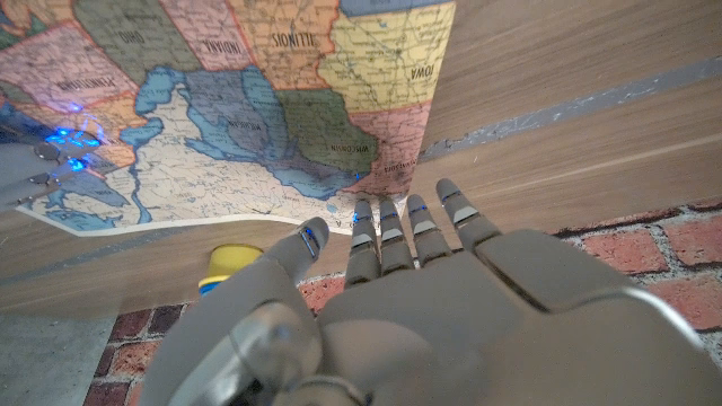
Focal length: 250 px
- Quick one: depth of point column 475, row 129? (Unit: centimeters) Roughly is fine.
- 20 cm
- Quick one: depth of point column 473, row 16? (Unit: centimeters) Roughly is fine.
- 13 cm
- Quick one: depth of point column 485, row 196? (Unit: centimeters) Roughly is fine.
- 29 cm
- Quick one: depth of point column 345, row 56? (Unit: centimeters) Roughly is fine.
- 12 cm
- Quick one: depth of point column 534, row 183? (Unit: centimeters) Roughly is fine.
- 27 cm
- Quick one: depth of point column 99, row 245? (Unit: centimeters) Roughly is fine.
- 30 cm
